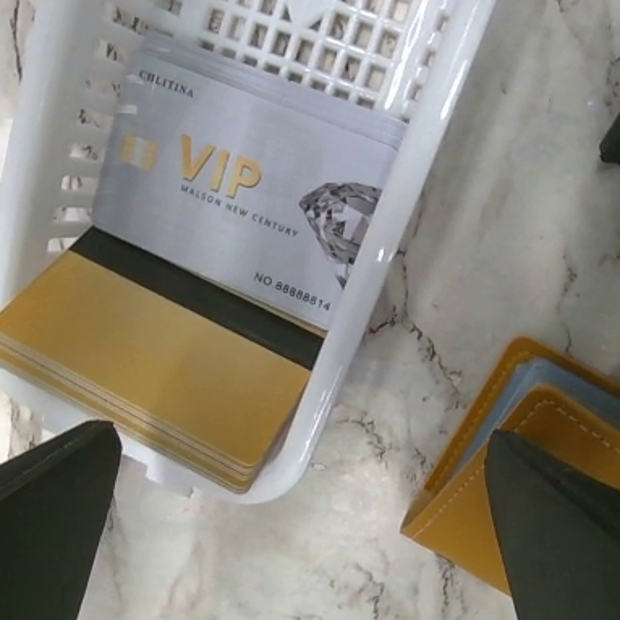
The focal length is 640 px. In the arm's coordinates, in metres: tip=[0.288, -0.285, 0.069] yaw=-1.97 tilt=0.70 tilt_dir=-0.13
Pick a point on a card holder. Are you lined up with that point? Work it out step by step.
Card holder: pixel (447, 518)
Going straight down, the gripper lands at: (314, 412)
Error right in the picture ≈ 0.034 m
Error up in the picture ≈ -0.029 m
Picture right, in the arm's axes = (cos(yaw), sin(yaw)) = (cos(-1.97), sin(-1.97)) = (-0.389, -0.921)
Picture up, in the arm's axes = (-sin(yaw), cos(yaw)) = (0.921, -0.389)
Move = error right × picture right + error up × picture up = 0.034 × (-0.389, -0.921) + (-0.029) × (0.921, -0.389) = (-0.040, -0.020) m
Goal = tip + move = (0.288, -0.285) + (-0.040, -0.020) = (0.248, -0.305) m
Distance to move = √((-0.040)² + (-0.020)²) = 0.045 m
Lined up (within 0.02 m)? 0.045 ≥ 0.02, so no
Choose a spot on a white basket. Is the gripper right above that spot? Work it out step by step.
White basket: pixel (390, 46)
Going straight down, the gripper lands at: (314, 412)
Error right in the picture ≈ 0.013 m
Error up in the picture ≈ 0.098 m
Picture right, in the arm's axes = (cos(yaw), sin(yaw)) = (cos(-1.97), sin(-1.97)) = (-0.389, -0.921)
Picture up, in the arm's axes = (-sin(yaw), cos(yaw)) = (0.921, -0.389)
Move = error right × picture right + error up × picture up = 0.013 × (-0.389, -0.921) + 0.098 × (0.921, -0.389) = (0.085, -0.050) m
Goal = tip + move = (0.288, -0.285) + (0.085, -0.050) = (0.373, -0.335) m
Distance to move = √(0.085² + (-0.050)²) = 0.099 m
Lined up (within 0.02 m)? 0.099 ≥ 0.02, so no
